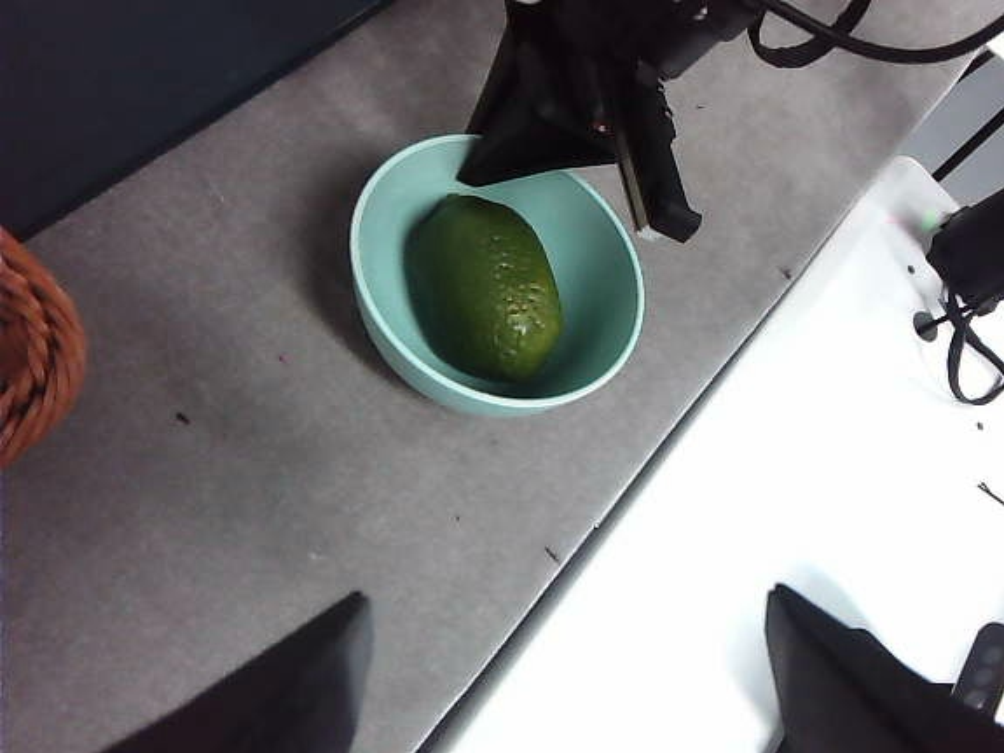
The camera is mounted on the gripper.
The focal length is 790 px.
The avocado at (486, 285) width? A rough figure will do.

6 cm

